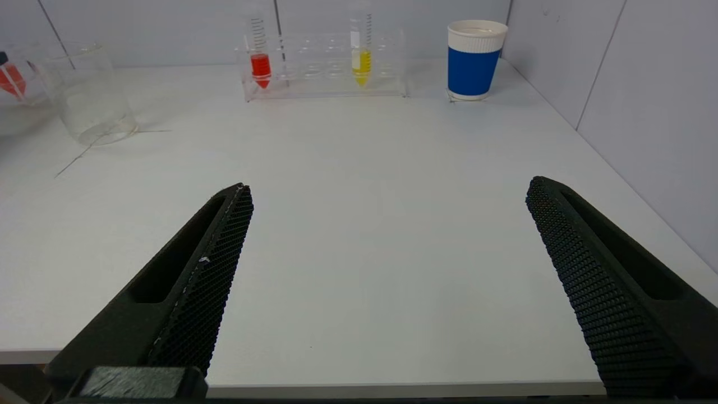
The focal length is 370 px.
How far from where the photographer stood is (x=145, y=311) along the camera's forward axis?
0.236ft

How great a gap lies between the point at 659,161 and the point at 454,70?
0.272m

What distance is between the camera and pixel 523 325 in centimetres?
23.7

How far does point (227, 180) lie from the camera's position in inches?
14.91

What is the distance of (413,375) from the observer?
0.213 m

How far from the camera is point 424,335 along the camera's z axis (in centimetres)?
23.3

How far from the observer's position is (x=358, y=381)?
0.211 m

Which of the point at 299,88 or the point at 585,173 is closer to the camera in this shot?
the point at 585,173

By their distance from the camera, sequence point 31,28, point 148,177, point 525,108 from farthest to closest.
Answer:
point 31,28 > point 525,108 > point 148,177

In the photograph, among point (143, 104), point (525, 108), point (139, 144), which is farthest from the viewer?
point (143, 104)

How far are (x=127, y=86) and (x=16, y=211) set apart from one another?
1.093 ft

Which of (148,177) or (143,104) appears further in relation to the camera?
(143,104)

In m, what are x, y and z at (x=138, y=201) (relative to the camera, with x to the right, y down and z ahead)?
(-0.219, -0.005, 0.355)

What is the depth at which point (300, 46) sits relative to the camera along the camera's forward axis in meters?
0.662

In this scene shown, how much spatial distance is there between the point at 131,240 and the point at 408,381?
256 mm

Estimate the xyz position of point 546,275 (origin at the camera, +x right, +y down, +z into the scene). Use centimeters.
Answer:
(13.7, 5.1, 26.9)

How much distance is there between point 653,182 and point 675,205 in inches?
1.20

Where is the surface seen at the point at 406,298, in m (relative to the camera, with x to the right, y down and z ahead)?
(0.031, 0.065, 0.256)

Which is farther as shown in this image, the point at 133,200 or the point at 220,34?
the point at 220,34

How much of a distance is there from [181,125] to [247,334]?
1.144ft

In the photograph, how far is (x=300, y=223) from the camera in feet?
1.059

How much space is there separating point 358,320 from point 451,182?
181 mm

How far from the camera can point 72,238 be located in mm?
315
